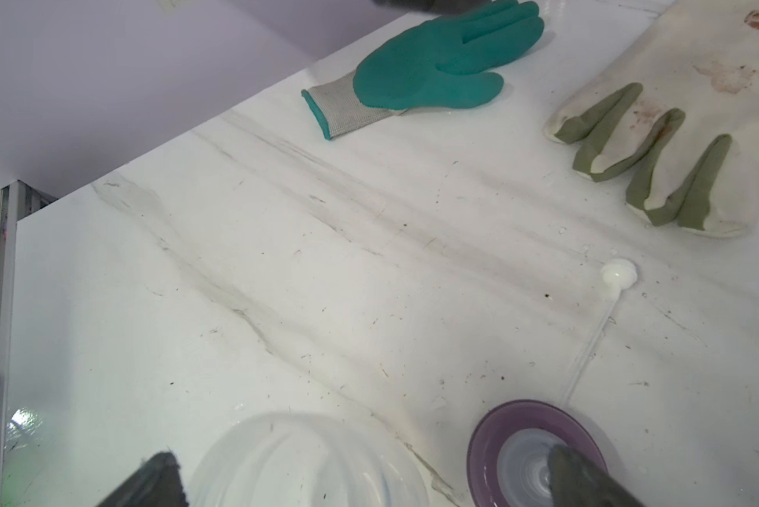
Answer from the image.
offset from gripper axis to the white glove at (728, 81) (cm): right: 27.6 / up: 6.2
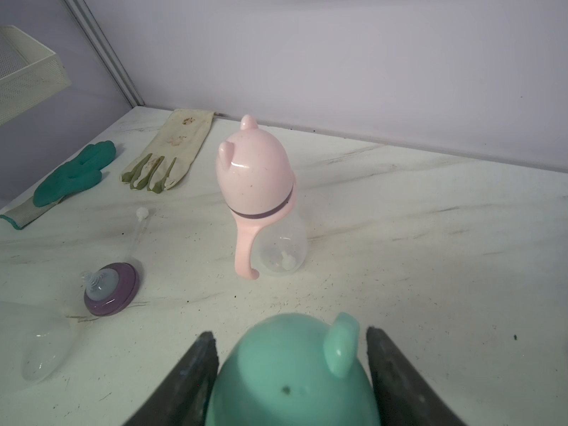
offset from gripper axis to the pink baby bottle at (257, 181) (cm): left: 2.8 / up: 2.1
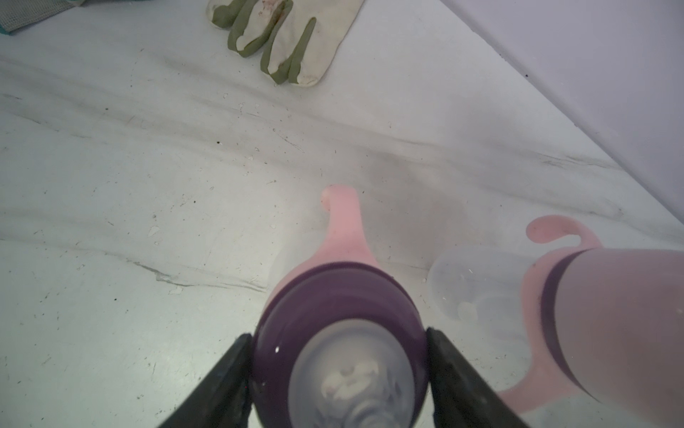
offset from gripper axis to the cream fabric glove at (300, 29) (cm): left: 4.5 / up: 13.6
